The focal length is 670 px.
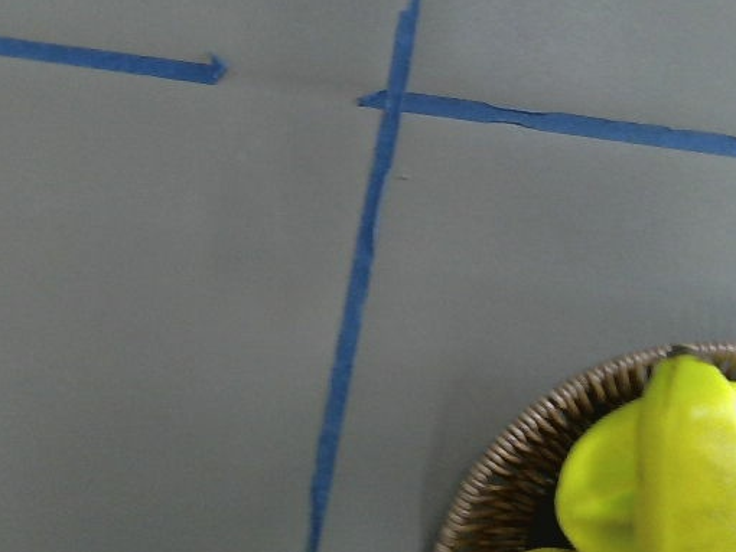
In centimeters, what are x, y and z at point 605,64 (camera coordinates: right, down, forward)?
(11.4, -10.2, 31.5)

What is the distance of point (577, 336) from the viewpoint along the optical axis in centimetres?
31.2

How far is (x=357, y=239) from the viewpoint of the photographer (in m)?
0.324

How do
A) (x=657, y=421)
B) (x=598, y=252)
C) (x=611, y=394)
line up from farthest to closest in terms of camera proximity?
(x=598, y=252)
(x=611, y=394)
(x=657, y=421)

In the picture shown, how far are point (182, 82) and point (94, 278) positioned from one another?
10.8 centimetres

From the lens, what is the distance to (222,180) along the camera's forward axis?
332 mm

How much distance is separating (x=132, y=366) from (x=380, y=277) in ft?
0.427

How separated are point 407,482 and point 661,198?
0.179 meters

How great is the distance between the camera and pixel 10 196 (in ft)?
1.123

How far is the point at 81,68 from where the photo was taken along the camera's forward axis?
34.1 cm

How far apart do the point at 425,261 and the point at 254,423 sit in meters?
0.113

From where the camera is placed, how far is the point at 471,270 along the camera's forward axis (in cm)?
31.8

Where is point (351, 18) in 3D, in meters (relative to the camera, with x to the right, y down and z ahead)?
(-0.008, -0.129, 0.329)

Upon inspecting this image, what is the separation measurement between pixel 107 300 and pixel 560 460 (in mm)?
228

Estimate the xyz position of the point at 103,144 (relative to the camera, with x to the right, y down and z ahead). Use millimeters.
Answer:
(-134, -67, 339)

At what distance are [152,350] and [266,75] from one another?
14.8 cm

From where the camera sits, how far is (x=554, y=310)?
12.34 inches

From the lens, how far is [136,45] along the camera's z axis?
0.339 m

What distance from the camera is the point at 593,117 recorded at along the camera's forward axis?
1.034 ft

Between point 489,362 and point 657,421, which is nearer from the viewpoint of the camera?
point 657,421

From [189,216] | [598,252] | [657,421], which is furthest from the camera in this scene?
[189,216]

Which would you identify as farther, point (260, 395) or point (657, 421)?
point (260, 395)
